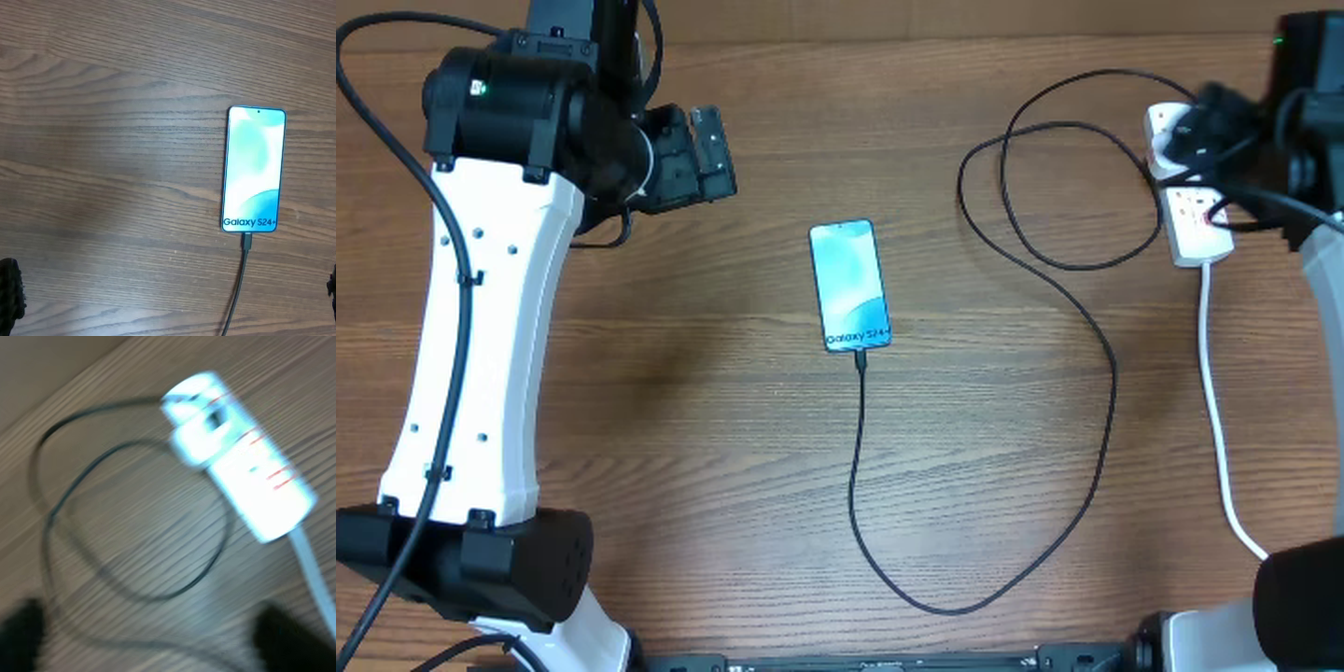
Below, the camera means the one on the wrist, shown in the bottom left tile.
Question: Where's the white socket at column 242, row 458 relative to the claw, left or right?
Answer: Looks like right.

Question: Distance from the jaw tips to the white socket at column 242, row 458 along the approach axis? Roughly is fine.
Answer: Looks like 0.24 meters.

